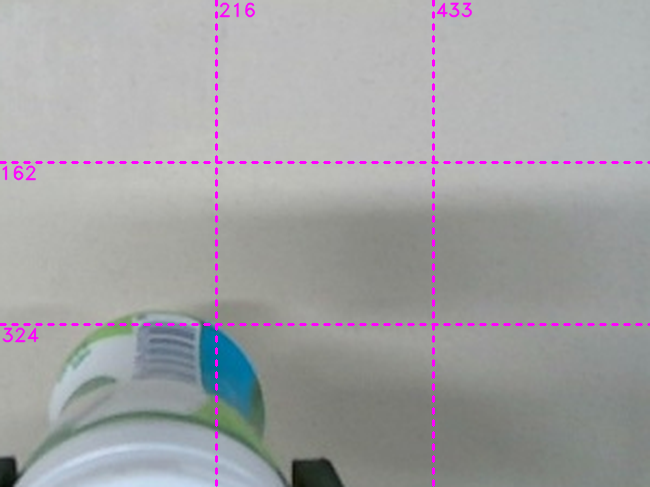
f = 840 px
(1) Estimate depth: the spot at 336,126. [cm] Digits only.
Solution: 24
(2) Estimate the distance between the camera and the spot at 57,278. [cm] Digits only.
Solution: 24
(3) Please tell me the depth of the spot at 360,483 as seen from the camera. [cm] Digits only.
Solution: 26
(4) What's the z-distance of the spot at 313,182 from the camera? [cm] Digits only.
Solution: 24
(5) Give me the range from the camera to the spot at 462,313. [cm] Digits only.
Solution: 25
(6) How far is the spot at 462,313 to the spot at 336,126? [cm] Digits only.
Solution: 7
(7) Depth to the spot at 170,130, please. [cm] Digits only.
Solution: 23
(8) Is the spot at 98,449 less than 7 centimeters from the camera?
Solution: no
